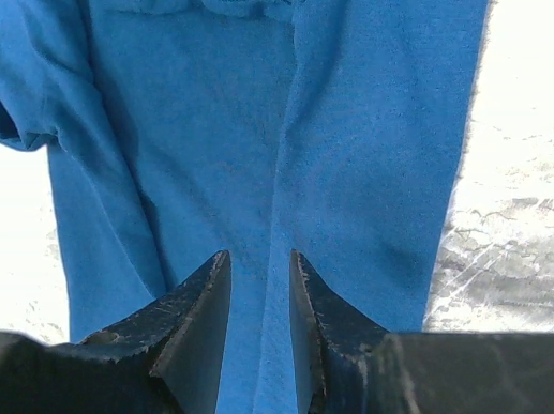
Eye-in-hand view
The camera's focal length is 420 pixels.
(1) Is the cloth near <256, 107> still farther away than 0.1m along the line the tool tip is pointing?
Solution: no
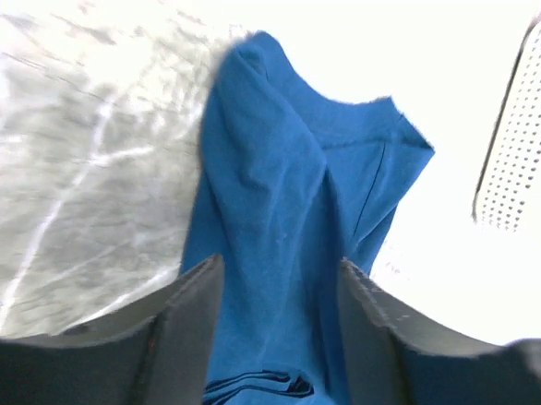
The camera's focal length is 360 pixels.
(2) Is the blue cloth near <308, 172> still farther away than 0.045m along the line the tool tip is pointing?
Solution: yes
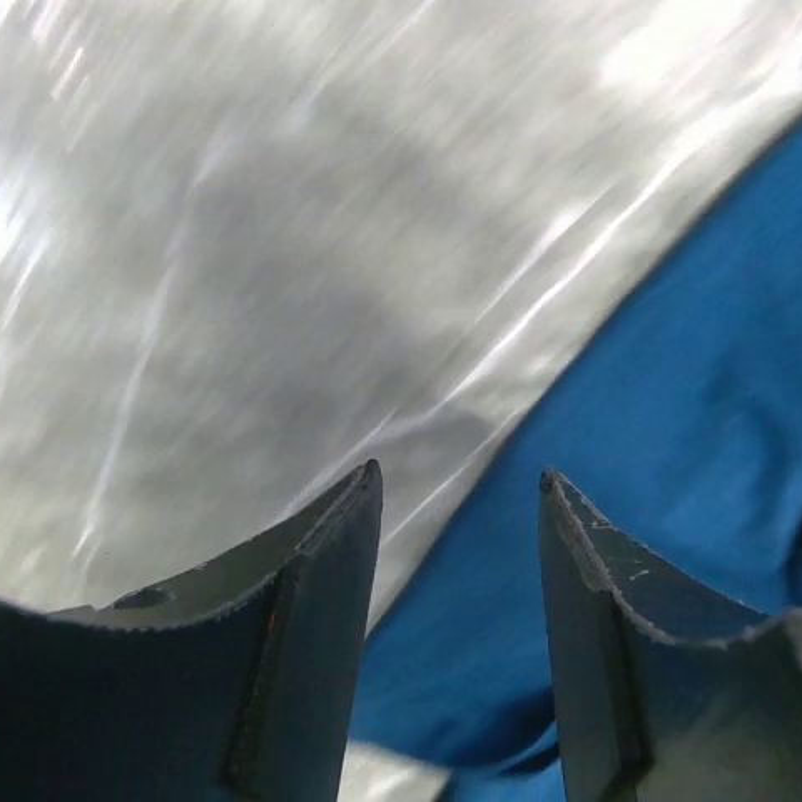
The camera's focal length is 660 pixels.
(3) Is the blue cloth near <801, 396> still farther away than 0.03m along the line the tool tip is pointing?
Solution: yes
